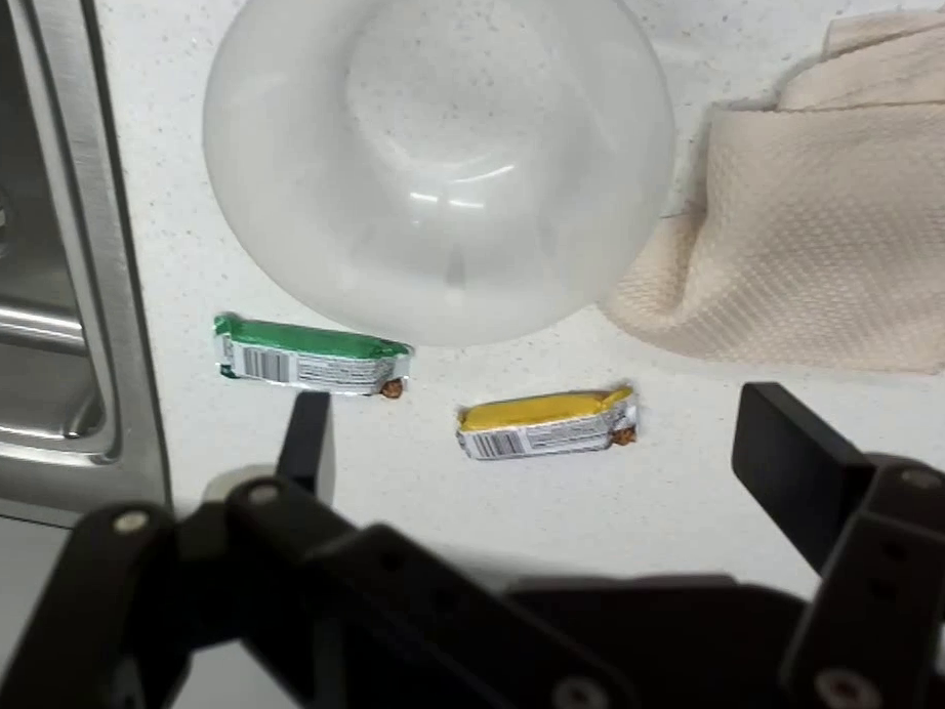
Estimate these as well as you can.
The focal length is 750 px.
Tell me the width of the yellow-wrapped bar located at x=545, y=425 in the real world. It's about 4.2 centimeters across.
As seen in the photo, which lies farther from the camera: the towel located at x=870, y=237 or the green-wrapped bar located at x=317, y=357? The green-wrapped bar is the farther one.
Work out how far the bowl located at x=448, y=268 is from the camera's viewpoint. I'd say 42.3 centimeters.
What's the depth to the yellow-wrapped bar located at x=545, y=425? That's 50.1 centimeters.
